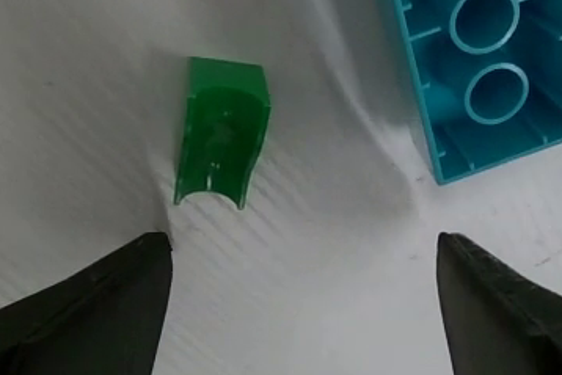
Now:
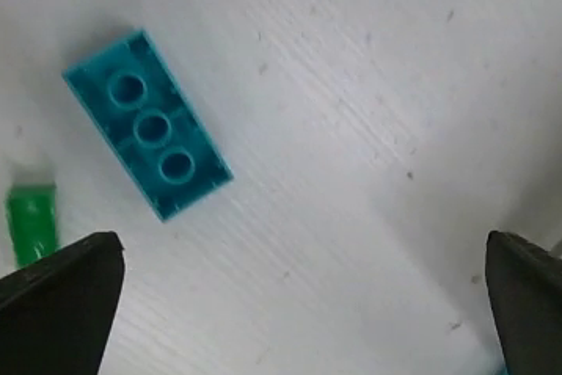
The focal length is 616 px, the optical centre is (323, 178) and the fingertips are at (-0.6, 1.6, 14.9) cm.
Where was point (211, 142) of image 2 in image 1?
out of view
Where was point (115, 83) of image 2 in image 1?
out of view
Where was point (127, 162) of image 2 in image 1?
[419, 65]
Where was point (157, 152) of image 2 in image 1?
[475, 62]
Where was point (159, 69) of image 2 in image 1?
out of view
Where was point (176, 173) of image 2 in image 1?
[490, 105]
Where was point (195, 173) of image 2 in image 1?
[520, 112]
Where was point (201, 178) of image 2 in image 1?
[529, 125]
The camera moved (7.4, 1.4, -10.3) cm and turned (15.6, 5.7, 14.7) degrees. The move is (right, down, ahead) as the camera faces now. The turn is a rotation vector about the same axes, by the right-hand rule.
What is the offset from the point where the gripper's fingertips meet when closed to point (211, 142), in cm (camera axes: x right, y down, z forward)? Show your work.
In image 1: out of view, so can't triangulate
Depth ≈ 22.4 cm
Right of the camera = (x - centre x) · depth / focal length = (211 - 323) · 22.4 / 616 = -4.1 cm
Down from the camera = (y - centre y) · depth / focal length = (142 - 178) · 22.4 / 616 = -1.3 cm
Offset = (right, down, depth) - fingertips = (-4.1, -1.3, 22.4) - (-0.6, 1.6, 14.9) = (-3.5, -2.9, 7.5) cm
Between the fingers? no
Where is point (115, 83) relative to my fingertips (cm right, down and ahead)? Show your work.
In image 1: out of view, so can't triangulate
Depth ≈ 21.0 cm
Right of the camera = (x - centre x) · depth / focal length = (115 - 323) · 21.0 / 616 = -7.1 cm
Down from the camera = (y - centre y) · depth / focal length = (83 - 178) · 21.0 / 616 = -3.2 cm
Offset = (right, down, depth) - fingertips = (-7.1, -3.2, 21.0) - (-0.6, 1.6, 14.9) = (-6.5, -4.8, 6.1) cm
Between the fingers? no
